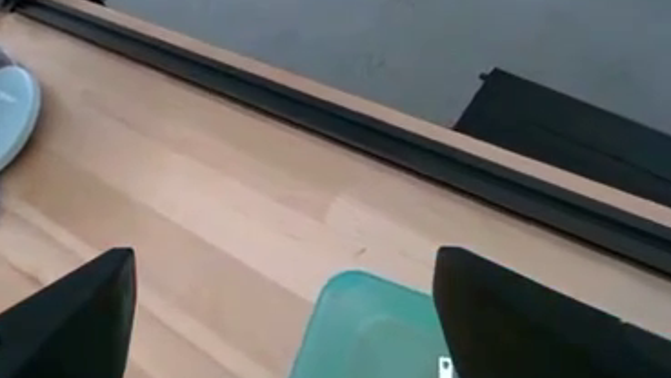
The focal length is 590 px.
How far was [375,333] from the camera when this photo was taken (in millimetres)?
345

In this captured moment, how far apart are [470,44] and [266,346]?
45.47 inches

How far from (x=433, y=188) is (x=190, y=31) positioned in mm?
1362

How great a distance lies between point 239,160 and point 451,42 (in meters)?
1.08

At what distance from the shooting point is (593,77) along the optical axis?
50.60 inches

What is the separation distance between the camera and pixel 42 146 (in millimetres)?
463

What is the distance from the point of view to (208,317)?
0.37 meters

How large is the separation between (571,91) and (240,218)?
105.8cm

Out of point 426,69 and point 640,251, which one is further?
point 426,69

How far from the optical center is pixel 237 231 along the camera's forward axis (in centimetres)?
39.2

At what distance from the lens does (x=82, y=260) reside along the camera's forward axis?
0.41 meters

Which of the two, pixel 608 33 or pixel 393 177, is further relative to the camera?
pixel 608 33

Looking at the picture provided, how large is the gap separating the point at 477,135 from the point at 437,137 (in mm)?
354

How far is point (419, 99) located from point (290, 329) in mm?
1054

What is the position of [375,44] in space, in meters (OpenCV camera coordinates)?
(0.090, -0.346, 1.437)

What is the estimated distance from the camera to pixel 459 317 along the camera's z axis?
0.10 meters

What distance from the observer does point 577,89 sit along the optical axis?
1280 millimetres

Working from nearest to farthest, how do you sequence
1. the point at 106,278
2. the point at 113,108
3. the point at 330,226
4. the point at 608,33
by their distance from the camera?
the point at 106,278 < the point at 330,226 < the point at 113,108 < the point at 608,33

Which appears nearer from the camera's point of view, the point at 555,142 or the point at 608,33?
the point at 555,142

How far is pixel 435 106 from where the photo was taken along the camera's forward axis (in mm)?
1334

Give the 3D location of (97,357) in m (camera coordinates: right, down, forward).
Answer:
(-0.034, 0.024, 0.080)

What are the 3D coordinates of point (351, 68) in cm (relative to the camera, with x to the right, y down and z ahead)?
(3.3, -28.8, 142.4)

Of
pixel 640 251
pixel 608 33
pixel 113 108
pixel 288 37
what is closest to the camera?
pixel 640 251
